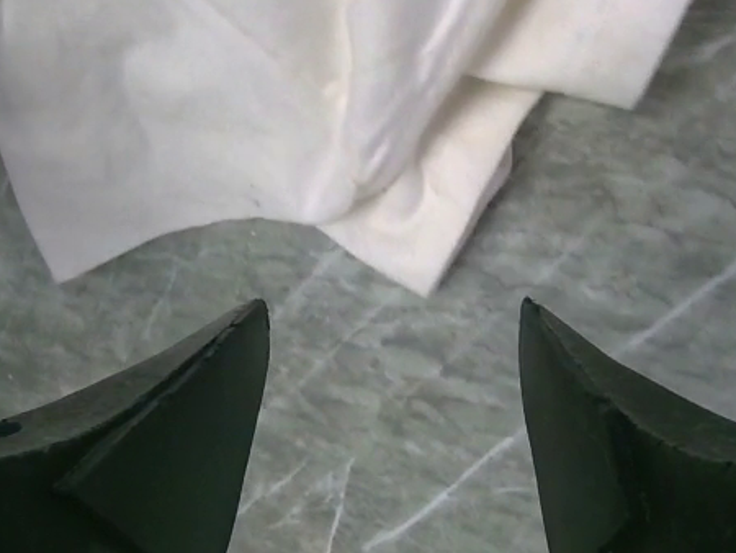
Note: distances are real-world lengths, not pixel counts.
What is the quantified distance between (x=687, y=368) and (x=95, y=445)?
21.0 centimetres

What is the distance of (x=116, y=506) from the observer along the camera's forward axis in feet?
0.259

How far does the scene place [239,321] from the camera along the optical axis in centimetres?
13.0

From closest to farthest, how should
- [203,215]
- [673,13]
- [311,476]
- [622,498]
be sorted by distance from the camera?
1. [622,498]
2. [673,13]
3. [203,215]
4. [311,476]

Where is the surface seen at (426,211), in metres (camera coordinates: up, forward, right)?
(0.023, 0.230, 0.021)

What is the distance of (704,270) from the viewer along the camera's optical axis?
0.213 metres

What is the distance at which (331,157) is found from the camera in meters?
0.230

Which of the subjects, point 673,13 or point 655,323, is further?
point 655,323

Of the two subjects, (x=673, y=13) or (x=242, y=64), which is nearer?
(x=673, y=13)

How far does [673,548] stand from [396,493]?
247mm

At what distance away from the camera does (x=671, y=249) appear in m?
0.215

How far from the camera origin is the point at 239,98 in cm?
22.9

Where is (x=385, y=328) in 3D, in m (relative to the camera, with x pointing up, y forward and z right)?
(-0.021, 0.270, 0.007)

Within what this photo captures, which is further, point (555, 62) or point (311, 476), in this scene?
point (311, 476)

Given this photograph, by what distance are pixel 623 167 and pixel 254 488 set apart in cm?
23.3

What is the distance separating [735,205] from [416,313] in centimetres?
12.4

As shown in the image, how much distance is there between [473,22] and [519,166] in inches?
2.46

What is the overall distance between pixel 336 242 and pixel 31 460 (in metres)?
0.192

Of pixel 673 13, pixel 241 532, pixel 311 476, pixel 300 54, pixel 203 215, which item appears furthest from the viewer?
pixel 241 532

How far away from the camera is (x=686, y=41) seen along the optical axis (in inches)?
7.60

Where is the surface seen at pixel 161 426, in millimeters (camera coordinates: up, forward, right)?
(-20, 91, -28)

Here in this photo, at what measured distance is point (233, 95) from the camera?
22.9cm

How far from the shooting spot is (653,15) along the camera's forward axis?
163 millimetres
